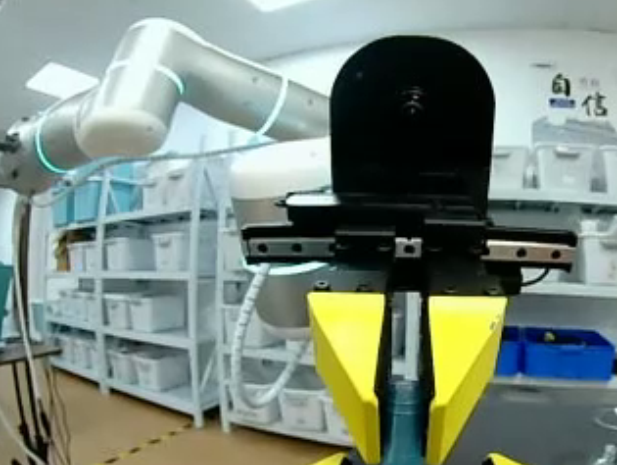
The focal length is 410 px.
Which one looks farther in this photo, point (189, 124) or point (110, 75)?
point (189, 124)

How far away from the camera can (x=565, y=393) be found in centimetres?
168.3

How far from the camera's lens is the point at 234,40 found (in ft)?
9.46

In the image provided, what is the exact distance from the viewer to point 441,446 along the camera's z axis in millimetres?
69

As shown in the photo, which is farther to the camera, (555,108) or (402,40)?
(555,108)

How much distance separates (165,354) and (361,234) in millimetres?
3003

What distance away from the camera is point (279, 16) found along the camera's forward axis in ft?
8.43

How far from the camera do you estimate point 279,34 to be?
279.9 cm

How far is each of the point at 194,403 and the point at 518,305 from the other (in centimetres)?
205.4

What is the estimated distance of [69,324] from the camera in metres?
3.35

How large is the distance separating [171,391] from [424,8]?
118.16 inches

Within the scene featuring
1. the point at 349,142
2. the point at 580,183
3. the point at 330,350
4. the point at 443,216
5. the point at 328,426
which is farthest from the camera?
the point at 328,426

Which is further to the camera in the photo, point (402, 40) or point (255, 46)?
point (255, 46)

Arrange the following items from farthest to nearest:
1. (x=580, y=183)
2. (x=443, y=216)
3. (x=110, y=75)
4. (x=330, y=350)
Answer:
(x=580, y=183), (x=110, y=75), (x=443, y=216), (x=330, y=350)

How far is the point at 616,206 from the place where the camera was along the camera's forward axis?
147.3 cm

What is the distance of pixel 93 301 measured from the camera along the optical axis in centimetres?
311.3

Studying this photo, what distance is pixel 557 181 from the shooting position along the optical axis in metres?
1.62

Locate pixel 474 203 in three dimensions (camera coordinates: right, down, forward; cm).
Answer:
(6.8, -1.4, 16.1)

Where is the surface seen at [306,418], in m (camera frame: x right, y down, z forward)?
(-0.042, 0.949, 1.998)

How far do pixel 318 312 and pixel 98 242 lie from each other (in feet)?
11.21

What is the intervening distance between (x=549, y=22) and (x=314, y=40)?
1.62 meters

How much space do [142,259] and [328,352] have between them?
3147mm

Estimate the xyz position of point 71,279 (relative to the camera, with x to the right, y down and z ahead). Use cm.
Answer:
(-228.7, 31.2, 345.7)
